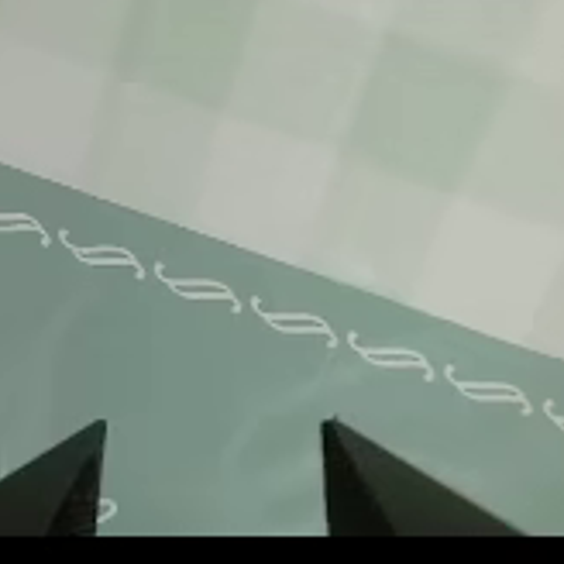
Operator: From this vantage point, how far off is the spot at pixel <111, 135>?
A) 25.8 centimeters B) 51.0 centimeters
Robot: A
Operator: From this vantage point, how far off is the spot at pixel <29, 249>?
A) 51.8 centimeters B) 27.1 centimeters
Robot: B
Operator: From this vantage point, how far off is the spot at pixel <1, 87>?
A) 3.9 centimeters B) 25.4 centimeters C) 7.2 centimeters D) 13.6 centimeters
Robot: B
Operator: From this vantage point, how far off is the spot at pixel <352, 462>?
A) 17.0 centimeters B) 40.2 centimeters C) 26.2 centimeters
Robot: A
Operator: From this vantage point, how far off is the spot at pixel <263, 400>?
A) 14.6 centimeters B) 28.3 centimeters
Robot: B
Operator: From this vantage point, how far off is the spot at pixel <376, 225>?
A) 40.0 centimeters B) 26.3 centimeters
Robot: B
